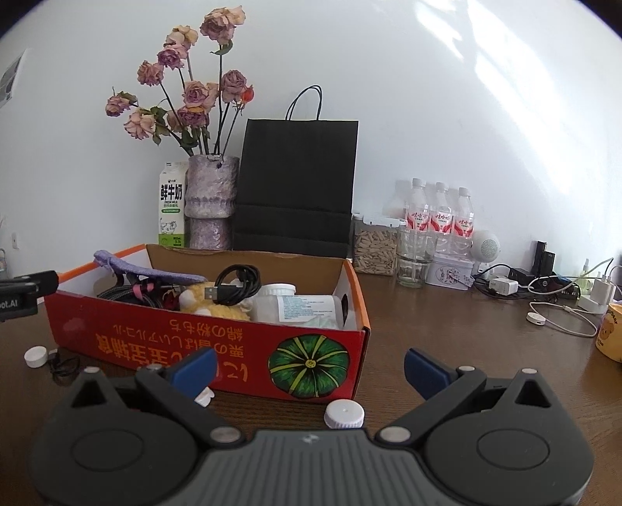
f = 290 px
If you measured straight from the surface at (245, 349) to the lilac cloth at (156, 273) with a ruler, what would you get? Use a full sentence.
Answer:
The surface at (245, 349) and the lilac cloth at (156, 273) are 15.4 cm apart.
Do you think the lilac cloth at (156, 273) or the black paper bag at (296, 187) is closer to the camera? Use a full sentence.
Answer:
Of the lilac cloth at (156, 273) and the black paper bag at (296, 187), the lower depth value goes to the lilac cloth.
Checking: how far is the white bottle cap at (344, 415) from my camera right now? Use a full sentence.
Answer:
The range from the camera to the white bottle cap at (344, 415) is 19.3 cm.
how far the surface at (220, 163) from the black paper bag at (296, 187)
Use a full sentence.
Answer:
Taking depth into account, the surface at (220, 163) and the black paper bag at (296, 187) are 17.9 cm apart.
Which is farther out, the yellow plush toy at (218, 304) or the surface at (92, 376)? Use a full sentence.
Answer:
Of the two, the yellow plush toy at (218, 304) and the surface at (92, 376), the farther is the yellow plush toy at (218, 304).
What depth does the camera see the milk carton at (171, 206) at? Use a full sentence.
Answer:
The range from the camera to the milk carton at (171, 206) is 63.8 cm.
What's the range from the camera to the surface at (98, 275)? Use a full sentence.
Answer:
The camera is separated from the surface at (98, 275) by 29.8 cm.
